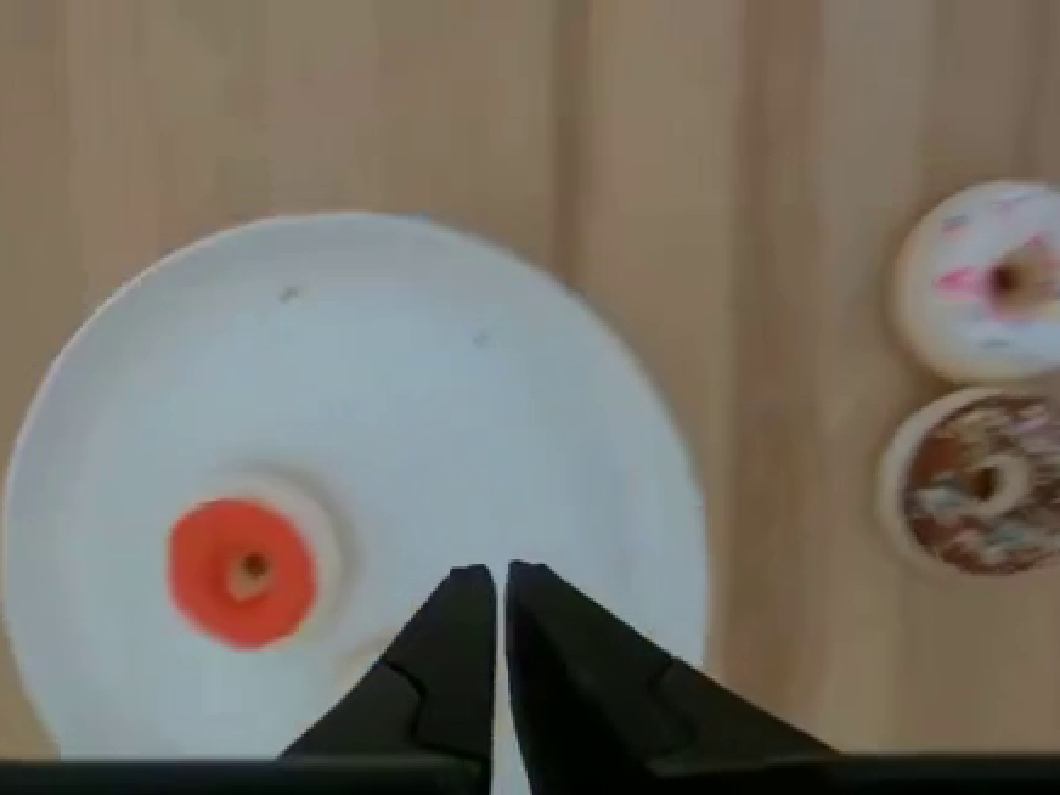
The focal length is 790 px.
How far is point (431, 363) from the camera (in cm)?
21.5
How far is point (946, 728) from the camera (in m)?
0.218
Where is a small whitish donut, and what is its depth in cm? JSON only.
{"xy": [1019, 273], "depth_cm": 19.3}
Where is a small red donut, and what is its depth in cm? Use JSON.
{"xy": [244, 565], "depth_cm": 21.9}
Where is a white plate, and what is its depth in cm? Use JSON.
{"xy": [365, 365], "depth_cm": 21.7}
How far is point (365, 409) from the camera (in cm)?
22.0
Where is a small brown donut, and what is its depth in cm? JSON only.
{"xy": [988, 477], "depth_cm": 19.3}
